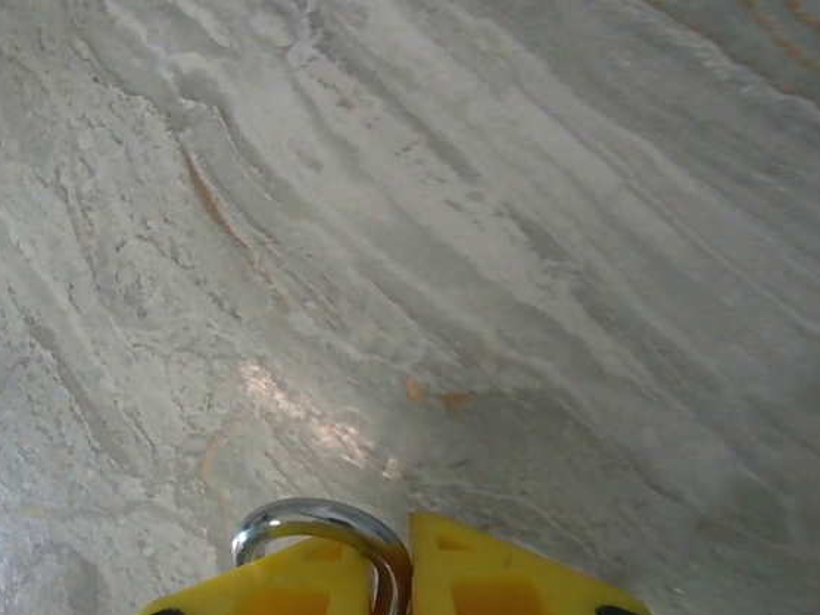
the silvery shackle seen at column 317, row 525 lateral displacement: 11mm left.
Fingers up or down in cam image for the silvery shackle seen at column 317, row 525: Up.
